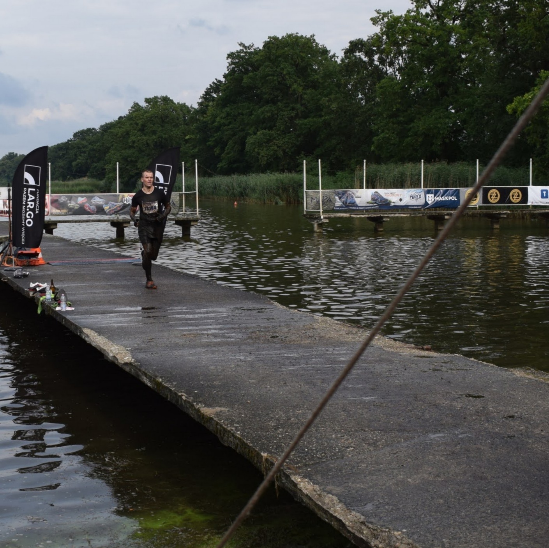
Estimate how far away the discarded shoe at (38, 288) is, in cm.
1161.7
